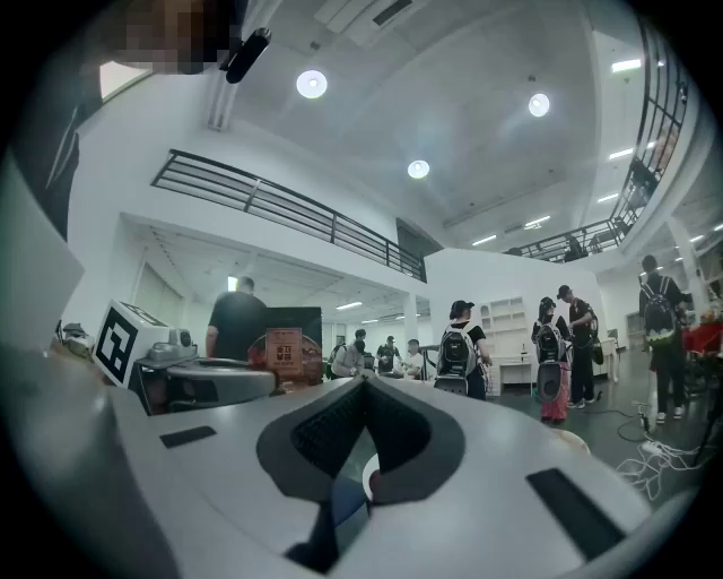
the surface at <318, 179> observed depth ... 3.543 m
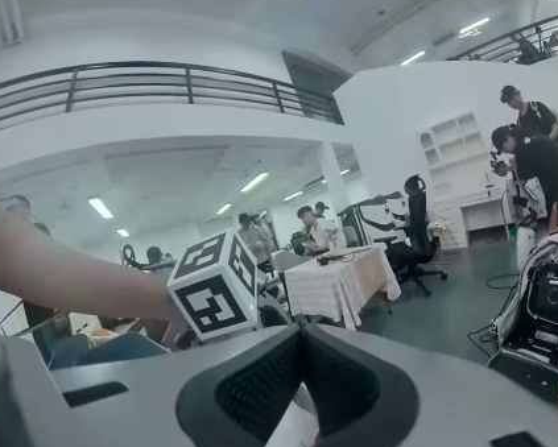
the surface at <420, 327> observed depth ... 1.304 m
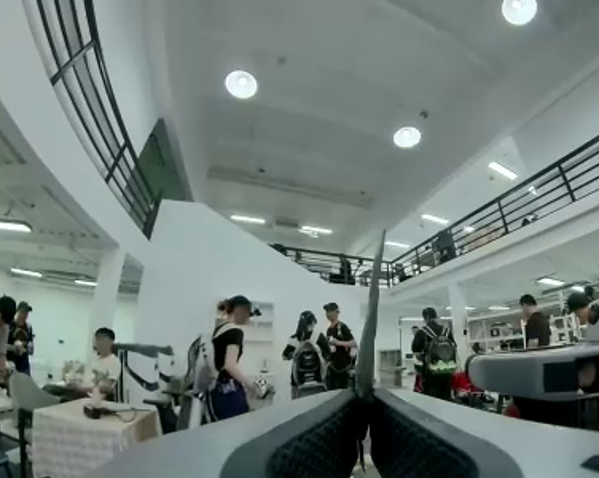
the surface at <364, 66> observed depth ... 4.446 m
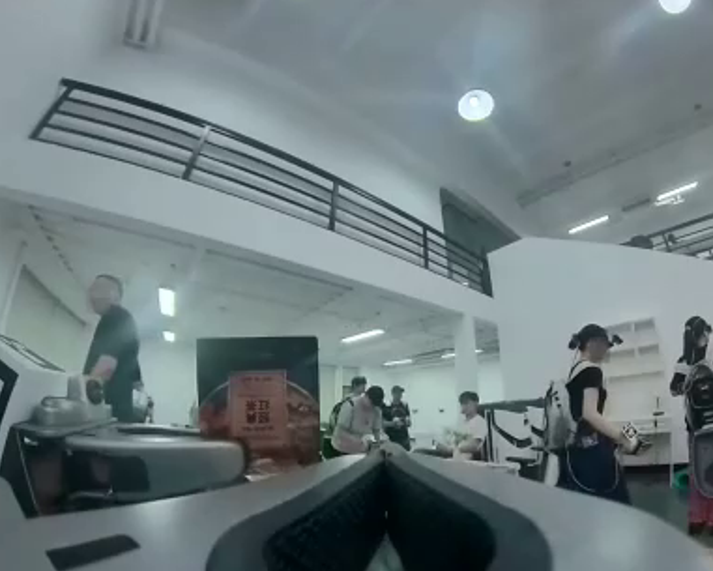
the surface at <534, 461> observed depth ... 1.856 m
